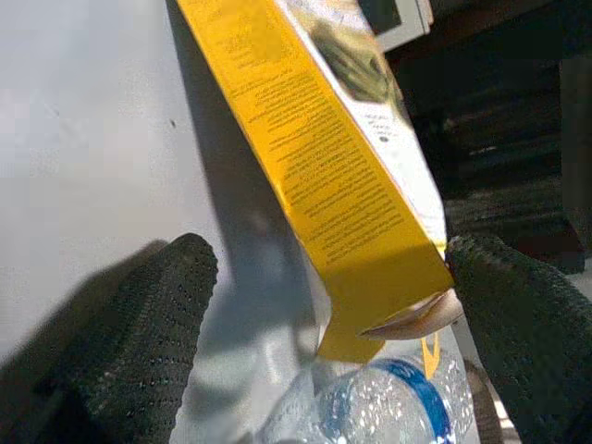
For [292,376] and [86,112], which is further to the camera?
[292,376]

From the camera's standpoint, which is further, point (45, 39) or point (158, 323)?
point (45, 39)

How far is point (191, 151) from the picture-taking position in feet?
0.446

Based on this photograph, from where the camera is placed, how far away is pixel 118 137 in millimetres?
110

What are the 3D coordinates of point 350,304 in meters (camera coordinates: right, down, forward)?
(0.015, 0.024, 0.107)

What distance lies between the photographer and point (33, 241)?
0.267 feet

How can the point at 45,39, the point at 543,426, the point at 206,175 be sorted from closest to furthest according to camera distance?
the point at 543,426 < the point at 45,39 < the point at 206,175

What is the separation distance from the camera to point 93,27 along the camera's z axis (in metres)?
0.113

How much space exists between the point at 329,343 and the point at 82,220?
7.7 cm

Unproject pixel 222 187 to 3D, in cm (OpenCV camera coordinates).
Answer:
(-2.9, -1.3, 14.3)

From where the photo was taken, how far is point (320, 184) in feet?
0.383

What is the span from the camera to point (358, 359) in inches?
4.81

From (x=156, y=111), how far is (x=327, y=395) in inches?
5.04

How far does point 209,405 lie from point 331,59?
137mm

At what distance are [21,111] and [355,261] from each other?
9.2 centimetres

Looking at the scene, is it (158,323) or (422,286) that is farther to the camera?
(422,286)

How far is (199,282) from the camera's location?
3.62 inches

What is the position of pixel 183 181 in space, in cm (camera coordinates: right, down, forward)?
(-4.0, -1.4, 12.9)

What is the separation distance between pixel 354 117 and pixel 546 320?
8.4cm

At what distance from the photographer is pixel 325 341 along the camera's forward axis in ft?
0.377

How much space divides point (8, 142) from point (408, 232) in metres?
0.102

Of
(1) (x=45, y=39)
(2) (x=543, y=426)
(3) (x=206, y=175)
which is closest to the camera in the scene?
(2) (x=543, y=426)

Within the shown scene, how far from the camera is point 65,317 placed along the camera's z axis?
8.1cm
